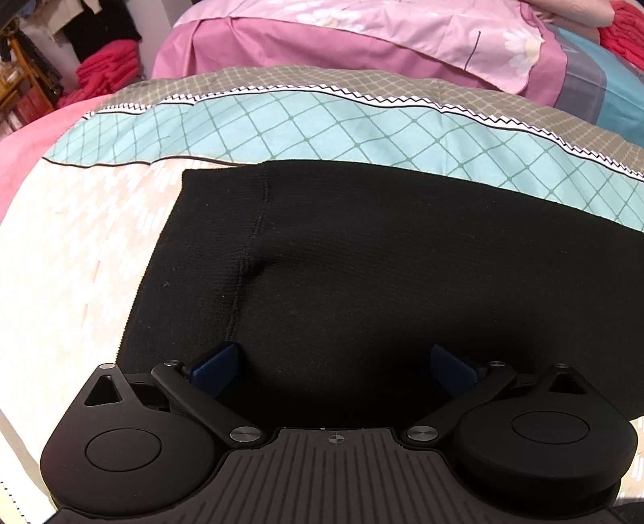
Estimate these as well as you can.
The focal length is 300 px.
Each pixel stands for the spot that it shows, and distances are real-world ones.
The Euclidean distance from the point at (219, 150) to the point at (458, 270) measures 0.184 m.
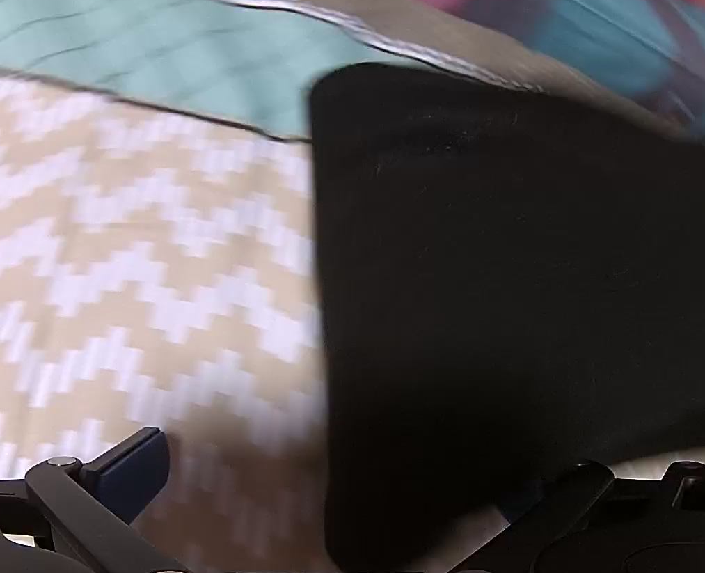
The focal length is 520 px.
The Euclidean distance from the point at (98, 532) to the point at (261, 301) measures 0.119 m.
